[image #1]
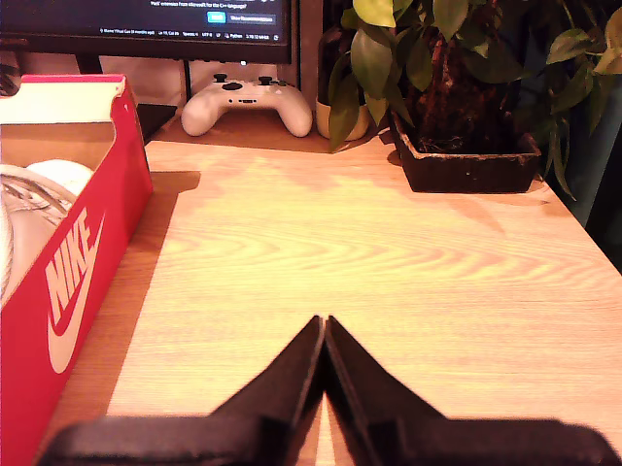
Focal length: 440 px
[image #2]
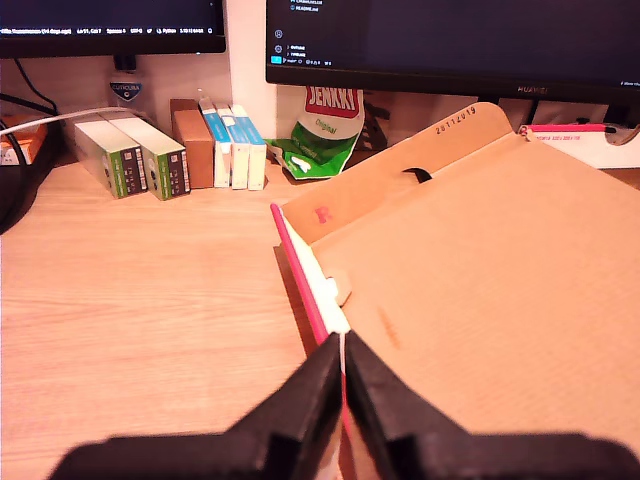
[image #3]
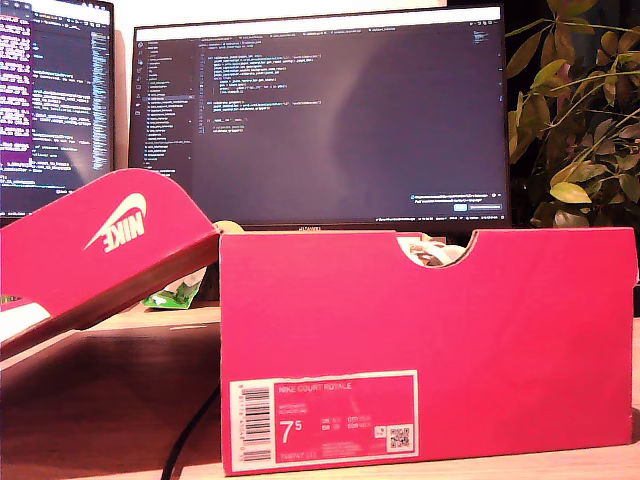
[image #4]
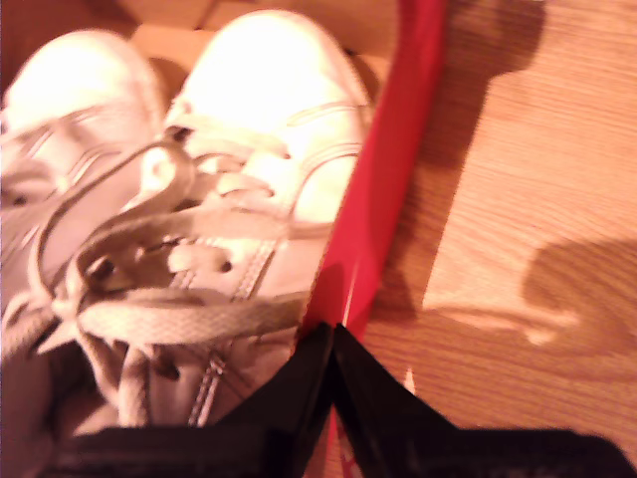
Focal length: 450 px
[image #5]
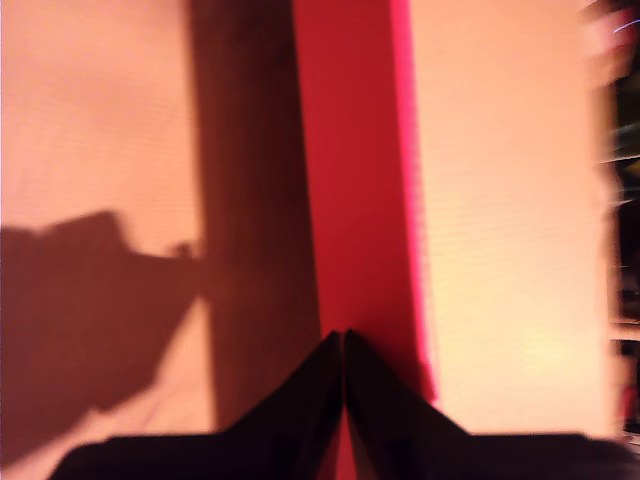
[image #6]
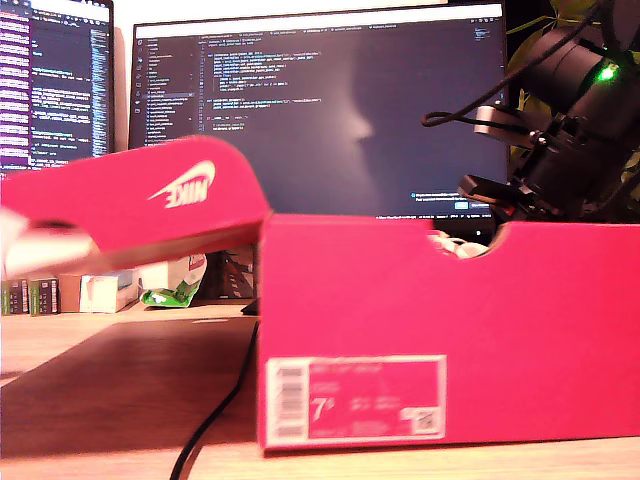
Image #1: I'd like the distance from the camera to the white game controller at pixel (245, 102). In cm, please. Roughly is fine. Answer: Around 55 cm.
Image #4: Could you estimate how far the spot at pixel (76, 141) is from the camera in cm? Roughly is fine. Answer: Around 21 cm.
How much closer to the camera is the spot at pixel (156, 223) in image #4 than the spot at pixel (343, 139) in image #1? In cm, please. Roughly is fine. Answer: 33 cm.
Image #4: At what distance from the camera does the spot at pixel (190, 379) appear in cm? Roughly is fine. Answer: Around 15 cm.
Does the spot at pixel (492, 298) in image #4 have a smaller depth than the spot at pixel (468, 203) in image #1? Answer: Yes.
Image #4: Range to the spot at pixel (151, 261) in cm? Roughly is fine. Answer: Around 18 cm.
